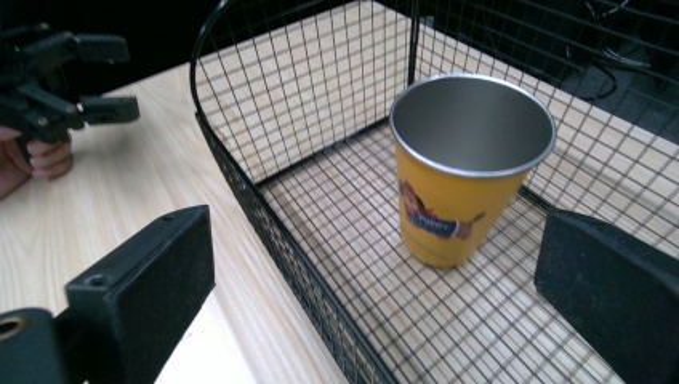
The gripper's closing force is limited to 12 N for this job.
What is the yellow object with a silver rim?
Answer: It is a cup.
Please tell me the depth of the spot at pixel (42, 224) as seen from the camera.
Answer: It's roughly 0.316 metres from the lens.
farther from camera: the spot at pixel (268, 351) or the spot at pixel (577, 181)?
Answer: The spot at pixel (577, 181) is the farther one.
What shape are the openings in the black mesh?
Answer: Small squares or rectangles
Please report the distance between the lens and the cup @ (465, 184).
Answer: Looks like 0.166 metres.
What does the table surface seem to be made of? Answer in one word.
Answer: Wood
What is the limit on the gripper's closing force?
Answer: 12 N
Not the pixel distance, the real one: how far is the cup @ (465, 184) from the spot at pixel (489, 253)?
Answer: Roughly 0.121 metres in a straight line.
